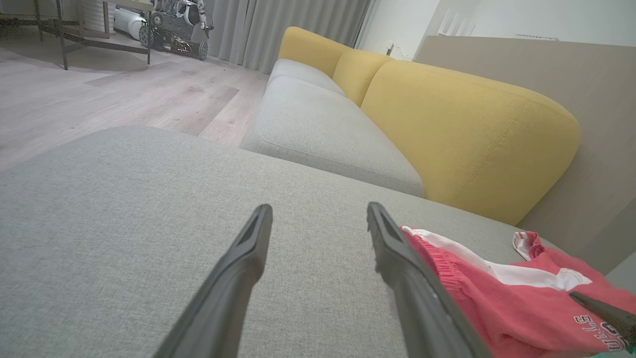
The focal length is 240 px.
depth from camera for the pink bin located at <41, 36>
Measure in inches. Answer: I don't see a pink bin.
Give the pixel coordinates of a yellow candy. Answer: No yellow candy in view, so I can't say.
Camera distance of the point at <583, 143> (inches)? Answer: Roughly 26.4 inches.
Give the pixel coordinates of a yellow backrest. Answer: <472, 130>
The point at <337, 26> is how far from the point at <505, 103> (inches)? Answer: It comes to 129.9 inches.
